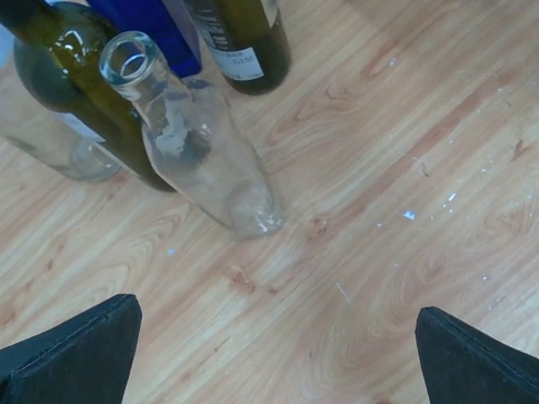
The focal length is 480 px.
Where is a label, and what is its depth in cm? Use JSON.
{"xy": [68, 118], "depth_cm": 33.6}
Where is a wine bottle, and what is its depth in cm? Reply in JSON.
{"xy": [232, 3], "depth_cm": 36.9}
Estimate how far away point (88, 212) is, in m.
0.509
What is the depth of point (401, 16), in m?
0.488
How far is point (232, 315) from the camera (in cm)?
45.5
